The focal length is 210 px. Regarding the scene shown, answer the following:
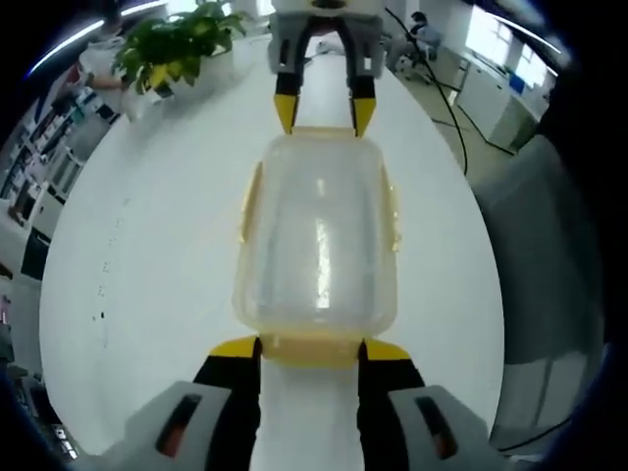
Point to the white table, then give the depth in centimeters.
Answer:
(146, 275), 21.4 centimeters

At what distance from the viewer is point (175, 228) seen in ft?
0.79

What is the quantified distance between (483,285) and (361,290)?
176 millimetres

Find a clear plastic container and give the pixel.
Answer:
[319,235]

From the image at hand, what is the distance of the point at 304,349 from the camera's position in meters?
0.11

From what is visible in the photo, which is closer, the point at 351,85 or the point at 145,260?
the point at 351,85

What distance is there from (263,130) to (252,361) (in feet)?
1.11

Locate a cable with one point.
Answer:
(451, 108)

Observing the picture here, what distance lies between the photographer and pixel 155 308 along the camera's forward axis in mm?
196

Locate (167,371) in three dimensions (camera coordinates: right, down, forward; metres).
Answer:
(-0.170, 0.152, 0.165)

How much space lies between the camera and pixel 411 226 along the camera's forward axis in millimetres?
228

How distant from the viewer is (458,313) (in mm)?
182

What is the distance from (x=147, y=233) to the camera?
9.45 inches

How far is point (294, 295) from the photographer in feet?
0.56

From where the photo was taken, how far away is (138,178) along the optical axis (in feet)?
0.97

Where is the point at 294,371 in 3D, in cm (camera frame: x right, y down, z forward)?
(-1.6, 12.2, 17.0)

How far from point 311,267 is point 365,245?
0.05m

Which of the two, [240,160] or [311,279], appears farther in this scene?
[240,160]

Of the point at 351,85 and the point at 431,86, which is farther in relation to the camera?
the point at 431,86

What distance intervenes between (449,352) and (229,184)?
1.133 ft

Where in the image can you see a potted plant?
(177,44)
